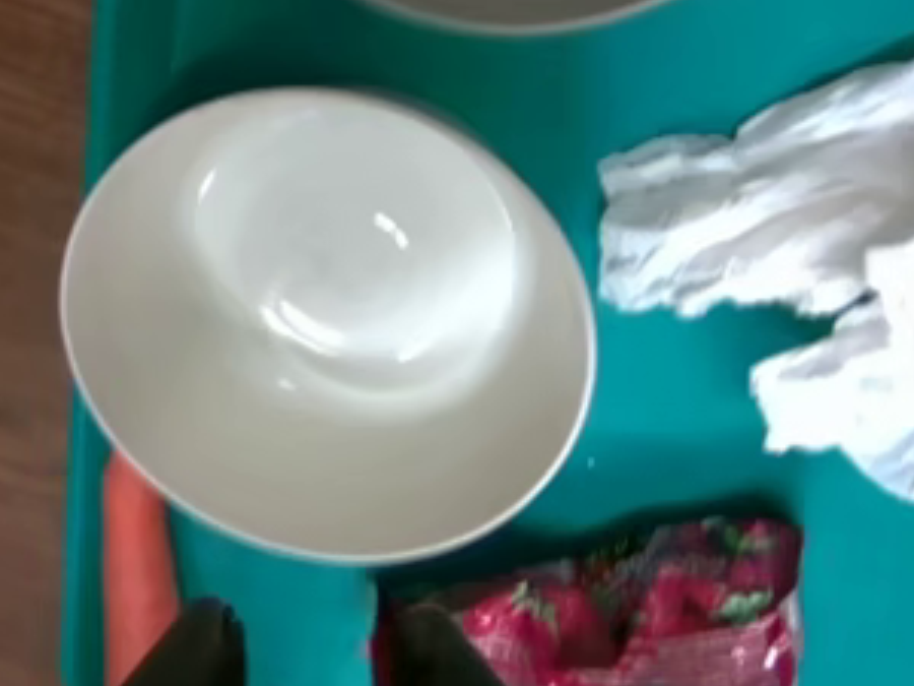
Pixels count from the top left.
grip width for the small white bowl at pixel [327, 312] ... 0.117 m
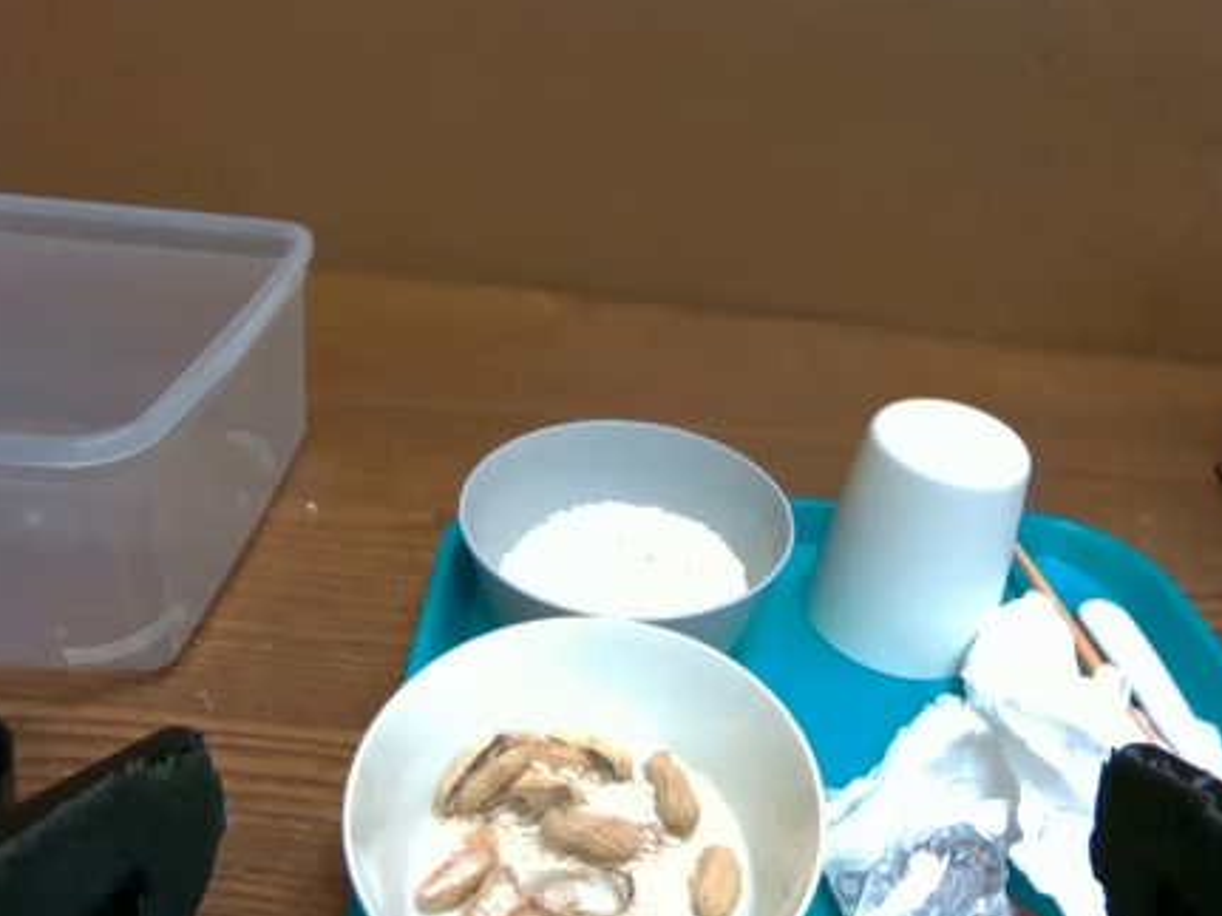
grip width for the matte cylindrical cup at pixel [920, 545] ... 0.063 m
